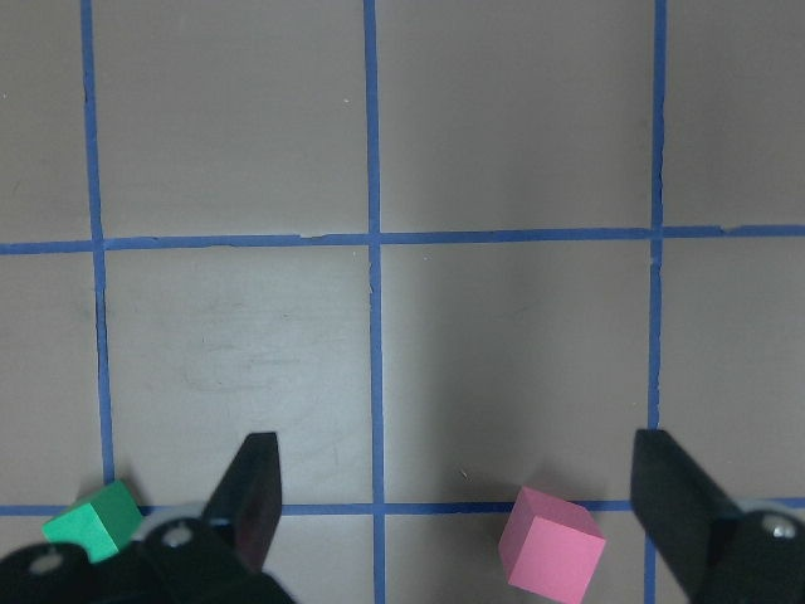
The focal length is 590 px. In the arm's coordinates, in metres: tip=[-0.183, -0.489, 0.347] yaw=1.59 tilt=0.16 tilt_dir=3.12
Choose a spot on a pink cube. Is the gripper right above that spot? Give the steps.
Pink cube: at (551, 541)
Where the gripper would land: (433, 325)
Error right in the image ≈ 0.089 m
Error up in the image ≈ -0.166 m
Image right, in the arm's axes = (cos(yaw), sin(yaw)) = (cos(1.59), sin(1.59)) = (-0.019, 1.000)
Image up, in the arm's axes = (-sin(yaw), cos(yaw)) = (-1.000, -0.019)
Move = error right · image right + error up · image up = 0.089 · (-0.019, 1.000) + (-0.166) · (-1.000, -0.019) = (0.164, 0.092) m
Target = tip + move = (-0.183, -0.489) + (0.164, 0.092) = (-0.019, -0.397) m
Length of the move = √(0.164² + 0.092²) = 0.188 m
Lined up (within 0.02 m)? 0.188 ≥ 0.02, so no
